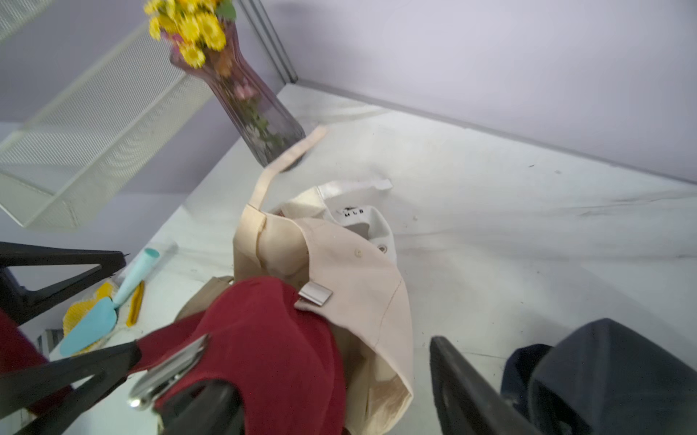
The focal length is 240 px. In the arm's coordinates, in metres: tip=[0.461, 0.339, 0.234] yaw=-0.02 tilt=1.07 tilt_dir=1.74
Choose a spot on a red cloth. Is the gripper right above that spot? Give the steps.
Red cloth: at (262, 361)
Where the gripper would land: (406, 371)
Error right in the picture ≈ -0.030 m
Error up in the picture ≈ -0.004 m
Picture right, in the arm's axes = (cos(yaw), sin(yaw)) = (cos(-0.02), sin(-0.02)) = (1.000, -0.020)
Picture up, in the arm's axes = (-sin(yaw), cos(yaw)) = (0.020, 1.000)
Move = error right × picture right + error up × picture up = -0.030 × (1.000, -0.020) + (-0.004) × (0.020, 1.000) = (-0.030, -0.003) m
New position = tip + move = (0.461, 0.339) + (-0.030, -0.003) = (0.431, 0.336) m
Distance to move = √((-0.030)² + (-0.003)²) = 0.030 m
Lined up (within 0.02 m)? 0.030 ≥ 0.02, so no
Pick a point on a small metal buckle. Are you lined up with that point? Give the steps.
Small metal buckle: at (163, 375)
Where the gripper would land: (406, 371)
Error right in the picture ≈ -0.071 m
Error up in the picture ≈ -0.008 m
Picture right, in the arm's axes = (cos(yaw), sin(yaw)) = (cos(-0.02), sin(-0.02)) = (1.000, -0.020)
Picture up, in the arm's axes = (-sin(yaw), cos(yaw)) = (0.020, 1.000)
Move = error right × picture right + error up × picture up = -0.071 × (1.000, -0.020) + (-0.008) × (0.020, 1.000) = (-0.071, -0.007) m
New position = tip + move = (0.461, 0.339) + (-0.071, -0.007) = (0.390, 0.332) m
Distance to move = √((-0.071)² + (-0.007)²) = 0.071 m
Lined up (within 0.02 m)? 0.071 ≥ 0.02, so no
